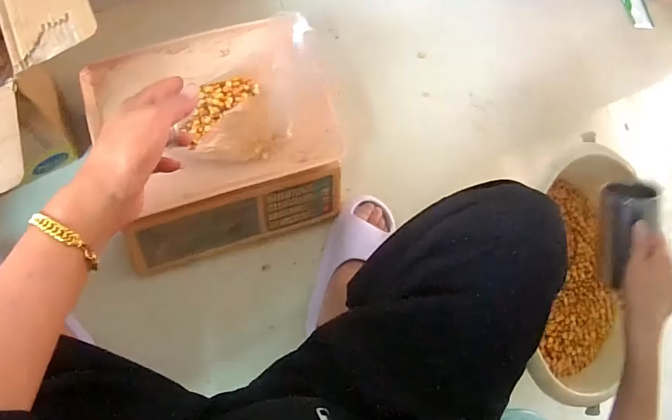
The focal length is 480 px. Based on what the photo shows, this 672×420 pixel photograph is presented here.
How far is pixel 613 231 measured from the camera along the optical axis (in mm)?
489

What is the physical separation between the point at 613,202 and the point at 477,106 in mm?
454

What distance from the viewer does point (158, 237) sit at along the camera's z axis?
2.139 feet

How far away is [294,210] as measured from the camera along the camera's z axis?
0.715 metres

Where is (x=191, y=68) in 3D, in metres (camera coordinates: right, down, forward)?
(-0.194, -0.197, 0.614)

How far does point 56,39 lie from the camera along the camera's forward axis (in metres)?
0.369

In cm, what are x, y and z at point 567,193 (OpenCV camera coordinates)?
(36.8, -2.6, 68.9)

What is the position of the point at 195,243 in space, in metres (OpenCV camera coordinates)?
(-0.204, 0.050, 0.675)

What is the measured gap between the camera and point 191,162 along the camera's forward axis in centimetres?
60.5

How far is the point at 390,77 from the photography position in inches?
33.58

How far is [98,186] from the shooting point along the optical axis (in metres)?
0.271

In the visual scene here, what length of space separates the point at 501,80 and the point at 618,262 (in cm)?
54.8

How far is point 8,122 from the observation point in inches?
14.09

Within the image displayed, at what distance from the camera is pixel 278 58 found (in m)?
0.639

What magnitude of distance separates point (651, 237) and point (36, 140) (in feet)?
2.339
